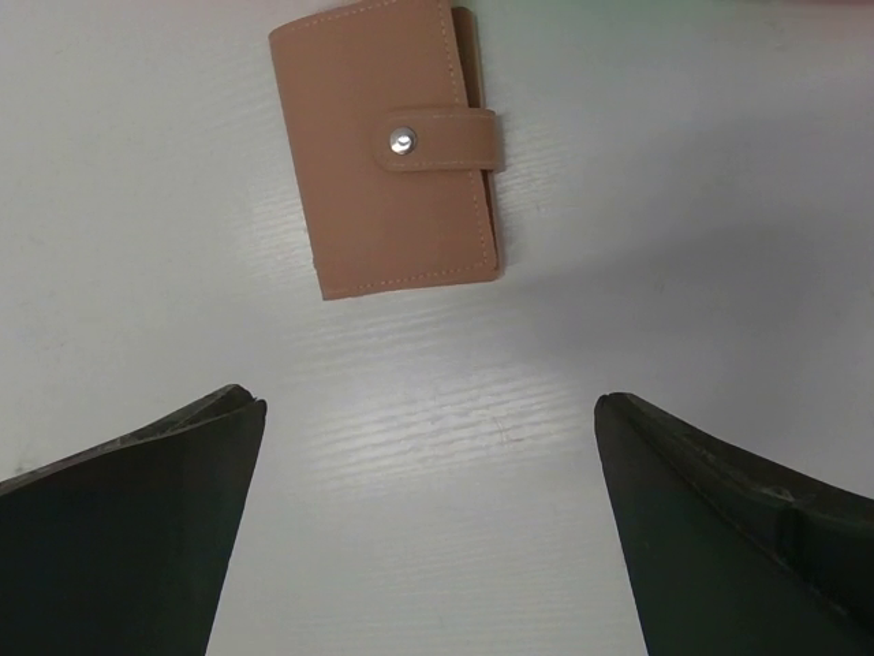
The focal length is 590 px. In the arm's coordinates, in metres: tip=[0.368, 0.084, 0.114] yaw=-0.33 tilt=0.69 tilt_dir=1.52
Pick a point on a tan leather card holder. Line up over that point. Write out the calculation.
Tan leather card holder: pixel (393, 137)
Where the gripper would land: (483, 319)
Error right in the image ~ -0.031 m
Error up in the image ~ 0.071 m
Image right, in the arm's axes = (cos(yaw), sin(yaw)) = (cos(-0.33), sin(-0.33)) = (0.946, -0.324)
Image up, in the arm's axes = (-sin(yaw), cos(yaw)) = (0.324, 0.946)
Move = error right * image right + error up * image up = -0.031 * (0.946, -0.324) + 0.071 * (0.324, 0.946) = (-0.006, 0.077) m
New position = tip + move = (0.368, 0.084) + (-0.006, 0.077) = (0.362, 0.161) m
Length of the move = sqrt((-0.006)**2 + 0.077**2) = 0.077 m
Lined up already (within 0.02 m)? 0.077 >= 0.02, so no
